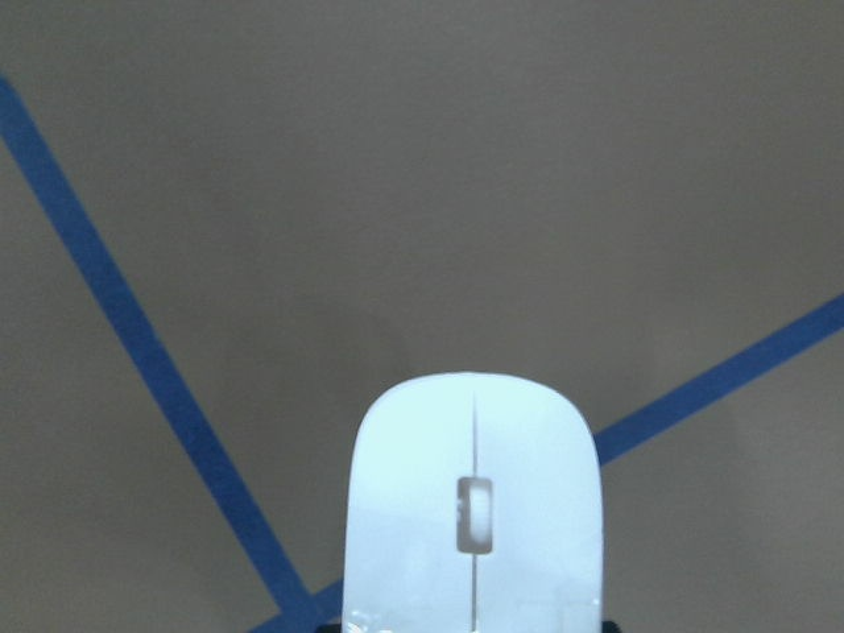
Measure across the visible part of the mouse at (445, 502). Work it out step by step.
Actual size: about 5.1 cm
Edge pixels: (348, 502), (600, 502)
Size in the image = 600 - 348 = 252 px
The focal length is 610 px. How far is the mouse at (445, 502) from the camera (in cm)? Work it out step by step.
Depth = focal length * actual size / size in the image = 610 * 5.1 / 252 = 12.3 cm
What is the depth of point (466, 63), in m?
0.183
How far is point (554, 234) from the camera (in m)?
0.188
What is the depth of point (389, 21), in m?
0.181
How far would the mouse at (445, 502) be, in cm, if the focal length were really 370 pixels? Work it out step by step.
Depth = focal length * actual size / size in the image = 370 * 5.1 / 252 = 7.5 cm
